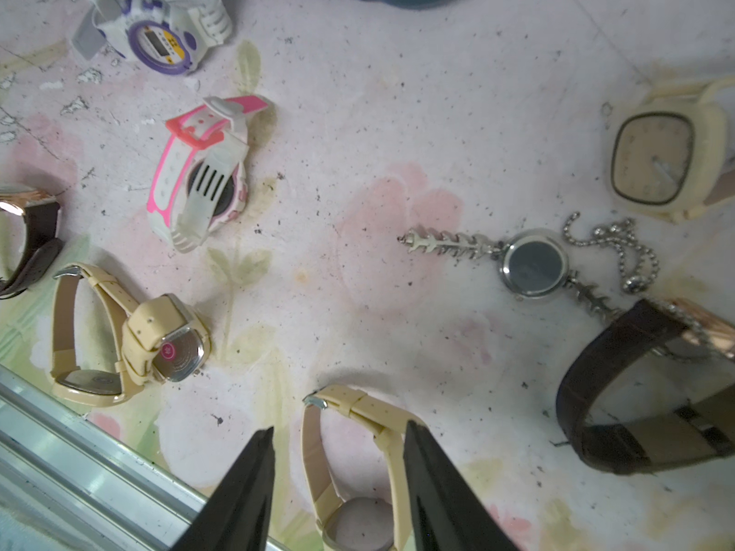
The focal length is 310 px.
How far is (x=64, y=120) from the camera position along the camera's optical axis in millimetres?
166

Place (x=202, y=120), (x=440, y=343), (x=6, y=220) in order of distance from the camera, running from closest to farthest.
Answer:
(x=202, y=120) < (x=440, y=343) < (x=6, y=220)

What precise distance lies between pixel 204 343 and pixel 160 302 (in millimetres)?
48

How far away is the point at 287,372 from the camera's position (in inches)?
6.34

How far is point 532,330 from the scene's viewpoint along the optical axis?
0.145m

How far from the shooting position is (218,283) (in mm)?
162

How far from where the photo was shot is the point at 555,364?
0.145 metres

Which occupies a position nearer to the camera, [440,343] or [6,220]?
[440,343]

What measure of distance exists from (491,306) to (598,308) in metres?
0.040

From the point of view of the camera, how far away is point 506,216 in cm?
14.2

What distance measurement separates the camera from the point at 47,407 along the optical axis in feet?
0.603

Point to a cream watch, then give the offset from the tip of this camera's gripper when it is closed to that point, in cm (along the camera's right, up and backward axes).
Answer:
[313,458], offset (-1.9, -3.6, -5.8)

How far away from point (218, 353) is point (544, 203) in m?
0.174

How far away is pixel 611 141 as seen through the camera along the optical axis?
0.445ft

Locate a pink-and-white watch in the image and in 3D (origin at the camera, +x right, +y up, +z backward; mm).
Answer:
(200, 177), at (-84, 46, -146)

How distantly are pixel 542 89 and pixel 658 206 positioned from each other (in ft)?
0.199

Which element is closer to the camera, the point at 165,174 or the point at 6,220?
the point at 165,174

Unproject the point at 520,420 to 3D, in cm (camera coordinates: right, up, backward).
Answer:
(6.8, -6.1, -14.8)

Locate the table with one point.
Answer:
(377, 143)

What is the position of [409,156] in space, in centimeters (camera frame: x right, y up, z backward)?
(1.8, 5.1, -14.5)
